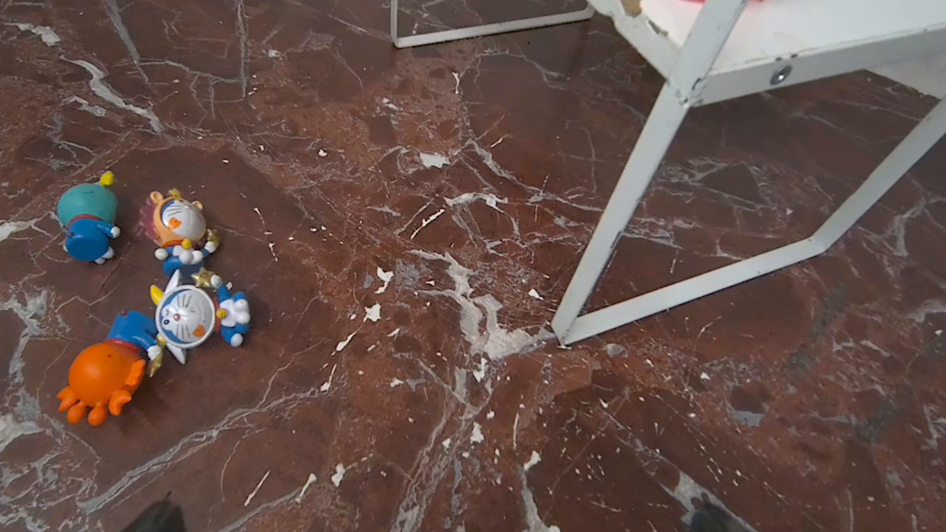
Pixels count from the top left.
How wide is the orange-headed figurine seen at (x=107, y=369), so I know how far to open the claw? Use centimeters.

3

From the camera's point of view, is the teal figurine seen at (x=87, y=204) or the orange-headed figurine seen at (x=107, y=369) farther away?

teal figurine

